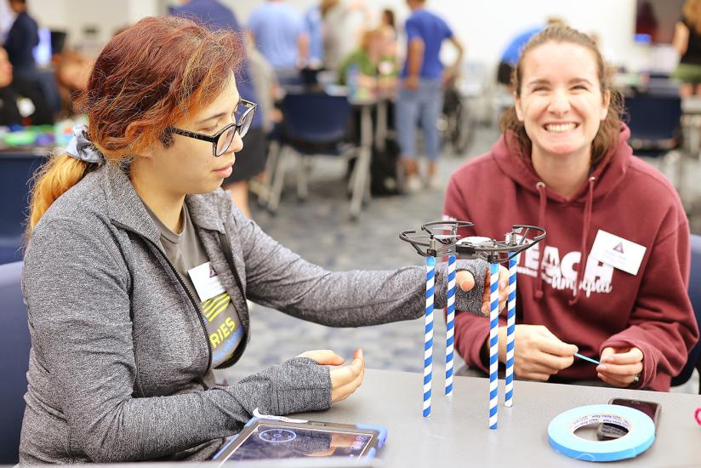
<question>please estimate depth for the black phone on table at (621, 430)
[meters] Digits only.</question>
<answer>1.43</answer>
<question>please estimate depth for the woman with red hair at (173, 269)
[meters] Digits only.</question>
<answer>1.59</answer>
<question>please estimate depth for the blue painter's tape roll at (601, 448)
[meters] Digits only.</question>
<answer>1.39</answer>
<question>please estimate depth for the black eyeglasses at (226, 130)
[meters] Digits only.</question>
<answer>1.57</answer>
<question>please estimate depth for the blue and white striped paper straw at (492, 345)
[meters] Digits only.</question>
<answer>1.46</answer>
<question>What's the real length of the blue and white striped paper straw at (492, 345), longest dimension in meters? Digits only.</question>
<answer>0.20</answer>
